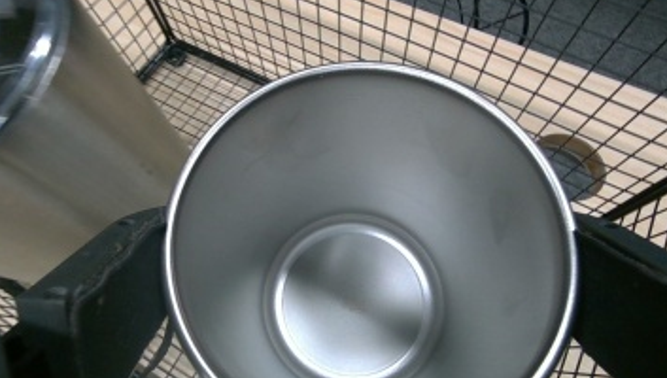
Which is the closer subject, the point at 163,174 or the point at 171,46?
the point at 163,174

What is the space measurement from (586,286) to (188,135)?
0.263m

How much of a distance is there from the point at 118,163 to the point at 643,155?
30.5 cm

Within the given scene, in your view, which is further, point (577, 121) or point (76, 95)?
point (577, 121)

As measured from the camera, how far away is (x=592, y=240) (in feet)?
0.259

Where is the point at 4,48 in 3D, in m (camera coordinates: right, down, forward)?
(-0.083, -0.035, 0.101)

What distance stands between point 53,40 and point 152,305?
0.220 ft

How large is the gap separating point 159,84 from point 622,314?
0.314 meters

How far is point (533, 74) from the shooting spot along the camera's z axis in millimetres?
301

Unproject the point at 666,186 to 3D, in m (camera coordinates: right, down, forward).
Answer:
(0.148, -0.001, 0.186)

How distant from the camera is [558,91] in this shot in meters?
0.293

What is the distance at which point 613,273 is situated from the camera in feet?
0.242

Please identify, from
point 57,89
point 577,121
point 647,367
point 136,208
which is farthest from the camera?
point 577,121

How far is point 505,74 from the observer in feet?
0.987

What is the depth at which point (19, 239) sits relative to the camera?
0.354 feet

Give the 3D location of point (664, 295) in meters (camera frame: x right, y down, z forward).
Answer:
(0.051, 0.016, 0.063)

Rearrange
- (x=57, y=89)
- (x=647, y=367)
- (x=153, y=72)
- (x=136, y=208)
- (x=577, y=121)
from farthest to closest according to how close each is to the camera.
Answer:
1. (x=153, y=72)
2. (x=577, y=121)
3. (x=136, y=208)
4. (x=57, y=89)
5. (x=647, y=367)

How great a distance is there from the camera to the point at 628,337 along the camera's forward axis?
71 mm

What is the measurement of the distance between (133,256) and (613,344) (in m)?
0.087

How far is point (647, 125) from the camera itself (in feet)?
0.917

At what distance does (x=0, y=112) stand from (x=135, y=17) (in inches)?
11.63

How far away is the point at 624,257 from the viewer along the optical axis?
0.071 metres

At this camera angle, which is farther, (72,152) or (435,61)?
(435,61)
